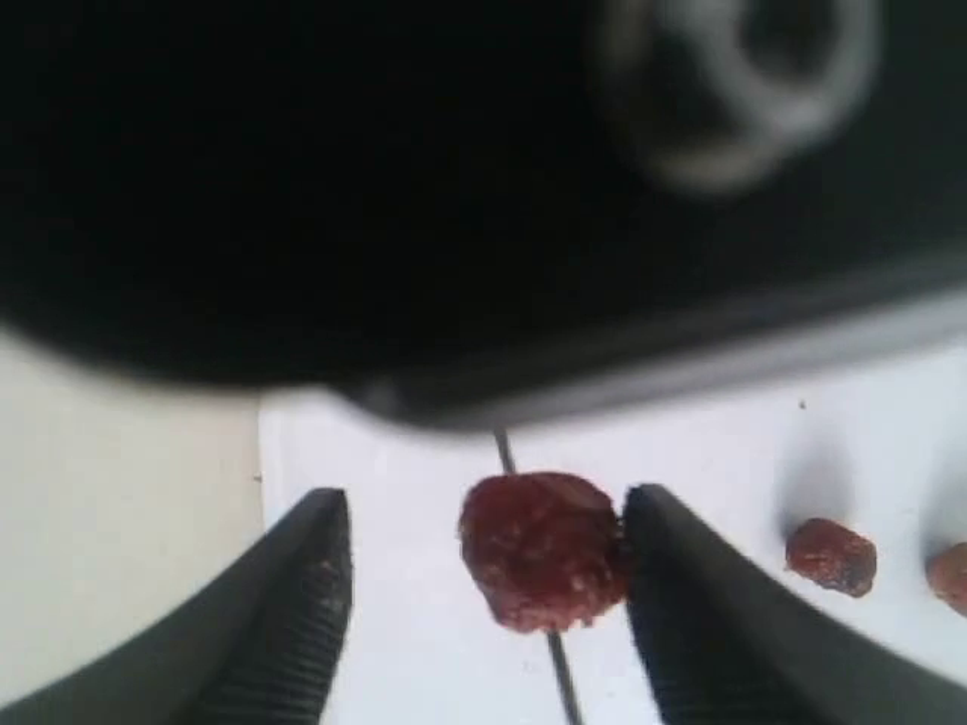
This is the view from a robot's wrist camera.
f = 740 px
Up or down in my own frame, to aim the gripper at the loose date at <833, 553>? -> down
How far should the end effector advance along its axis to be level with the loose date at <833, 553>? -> 0.100 m
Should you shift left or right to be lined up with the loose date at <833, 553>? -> right
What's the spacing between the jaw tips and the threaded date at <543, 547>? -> 0.009 m
